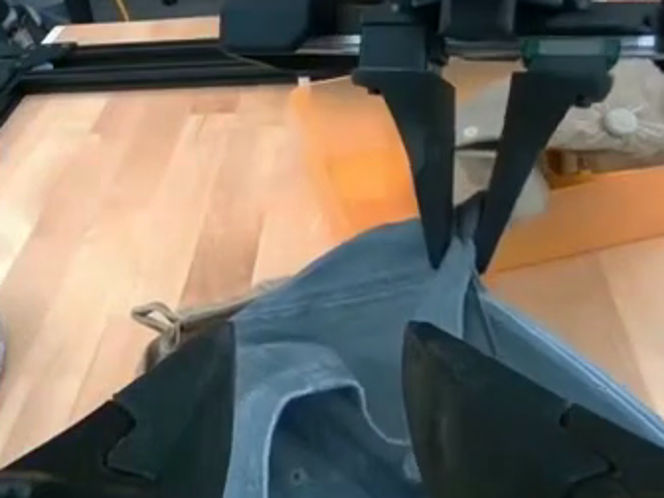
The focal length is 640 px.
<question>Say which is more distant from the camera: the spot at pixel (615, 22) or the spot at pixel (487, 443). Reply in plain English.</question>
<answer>It's the spot at pixel (615, 22).</answer>
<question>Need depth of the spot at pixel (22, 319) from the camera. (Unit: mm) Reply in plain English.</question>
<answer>Somewhere near 433 mm.</answer>
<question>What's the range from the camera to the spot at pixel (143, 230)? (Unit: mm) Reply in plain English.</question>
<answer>It's about 501 mm away.</answer>
